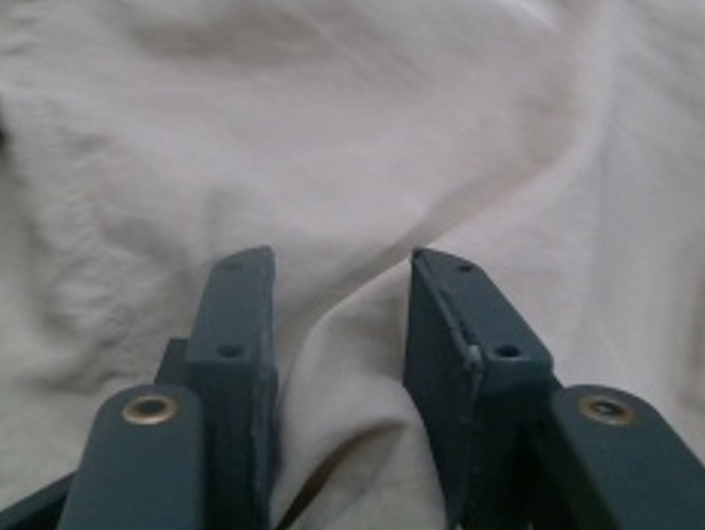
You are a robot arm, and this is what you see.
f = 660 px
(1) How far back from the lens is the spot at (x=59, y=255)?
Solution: About 9.2 cm from the camera.
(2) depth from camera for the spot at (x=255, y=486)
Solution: Depth: 7.4 cm.
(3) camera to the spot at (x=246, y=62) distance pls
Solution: I'd estimate 14.7 cm.
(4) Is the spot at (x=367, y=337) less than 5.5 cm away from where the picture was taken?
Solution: Nope
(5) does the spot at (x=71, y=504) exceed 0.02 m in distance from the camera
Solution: Yep
